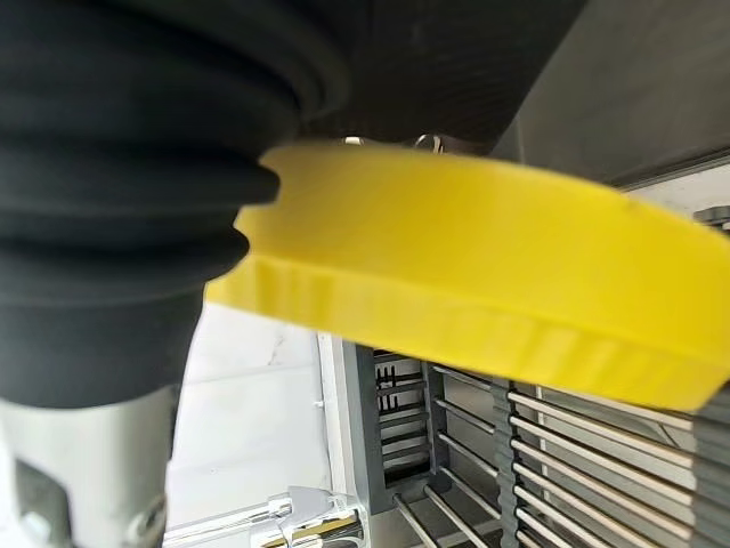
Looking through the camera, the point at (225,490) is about 450 millimetres away.
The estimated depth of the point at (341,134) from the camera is 82 millimetres.
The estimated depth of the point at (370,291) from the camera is 75 millimetres.
